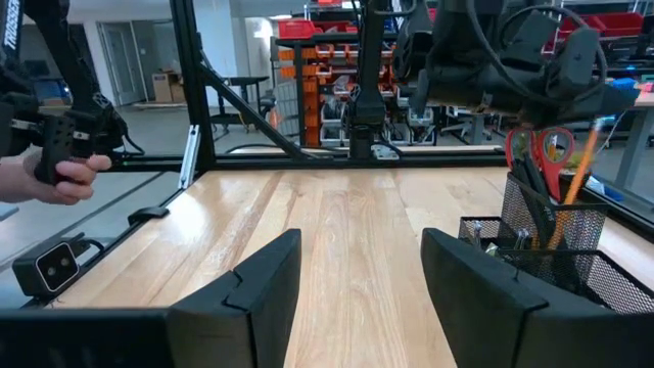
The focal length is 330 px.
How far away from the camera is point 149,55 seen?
4.66 metres

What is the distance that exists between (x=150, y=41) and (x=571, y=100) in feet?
17.96

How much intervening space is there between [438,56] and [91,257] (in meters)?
0.50

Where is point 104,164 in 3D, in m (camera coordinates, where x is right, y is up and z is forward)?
(-0.294, 0.028, 0.431)

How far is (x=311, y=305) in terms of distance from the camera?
0.34m

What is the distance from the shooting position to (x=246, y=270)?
0.07 metres

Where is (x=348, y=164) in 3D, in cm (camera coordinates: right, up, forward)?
(4.7, 4.9, 74.8)

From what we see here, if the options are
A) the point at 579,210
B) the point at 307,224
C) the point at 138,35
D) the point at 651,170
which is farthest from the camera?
the point at 138,35

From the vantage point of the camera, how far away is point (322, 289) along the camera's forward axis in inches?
14.39

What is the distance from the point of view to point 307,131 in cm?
259.1

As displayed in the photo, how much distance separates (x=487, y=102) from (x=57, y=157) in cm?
50.2

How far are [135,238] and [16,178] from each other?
154 mm

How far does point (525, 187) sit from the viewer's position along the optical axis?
0.36 m

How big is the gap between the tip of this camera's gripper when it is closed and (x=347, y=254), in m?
0.33

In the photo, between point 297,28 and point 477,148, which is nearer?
point 477,148

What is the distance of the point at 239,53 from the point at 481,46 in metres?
4.83

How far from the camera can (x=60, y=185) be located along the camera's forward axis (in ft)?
1.29

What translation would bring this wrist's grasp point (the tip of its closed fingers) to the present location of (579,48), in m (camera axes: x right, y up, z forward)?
(0.208, 0.137, 0.174)

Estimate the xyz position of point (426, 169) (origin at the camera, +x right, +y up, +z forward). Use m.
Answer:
(0.220, 0.037, 0.736)

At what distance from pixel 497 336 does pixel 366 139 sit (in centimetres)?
69.0

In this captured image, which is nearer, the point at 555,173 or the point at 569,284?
the point at 569,284

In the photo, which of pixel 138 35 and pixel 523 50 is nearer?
pixel 523 50

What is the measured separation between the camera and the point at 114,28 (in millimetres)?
4418

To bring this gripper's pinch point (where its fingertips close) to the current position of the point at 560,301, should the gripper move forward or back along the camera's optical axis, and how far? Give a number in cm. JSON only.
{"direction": "back", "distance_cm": 4.9}

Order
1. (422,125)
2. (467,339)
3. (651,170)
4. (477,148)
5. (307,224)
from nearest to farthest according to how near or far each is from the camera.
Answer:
(467,339) → (307,224) → (477,148) → (422,125) → (651,170)

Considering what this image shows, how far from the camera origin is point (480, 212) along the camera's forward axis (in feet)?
1.74

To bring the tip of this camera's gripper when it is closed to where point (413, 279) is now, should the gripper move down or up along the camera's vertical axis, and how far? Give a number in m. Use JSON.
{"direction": "down", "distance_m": 0.089}
